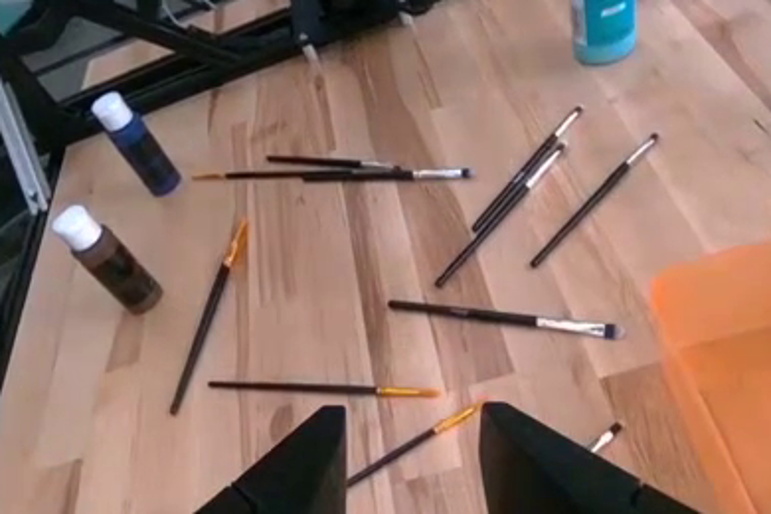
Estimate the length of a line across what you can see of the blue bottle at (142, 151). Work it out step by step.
Actual size ~ 10.2 cm
Edges: (101, 95), (171, 191)
Size in the image = sqrt((171 - 101)**2 + (191 - 95)**2) = 119 px
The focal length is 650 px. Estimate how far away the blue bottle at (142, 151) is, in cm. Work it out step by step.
Depth = focal length * actual size / size in the image = 650 * 10.2 / 119 = 55.7 cm
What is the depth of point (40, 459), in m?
0.470
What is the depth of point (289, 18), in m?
0.696
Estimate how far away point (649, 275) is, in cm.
39.9
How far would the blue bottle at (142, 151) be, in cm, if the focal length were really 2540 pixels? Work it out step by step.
Depth = focal length * actual size / size in the image = 2540 * 10.2 / 119 = 217.7 cm
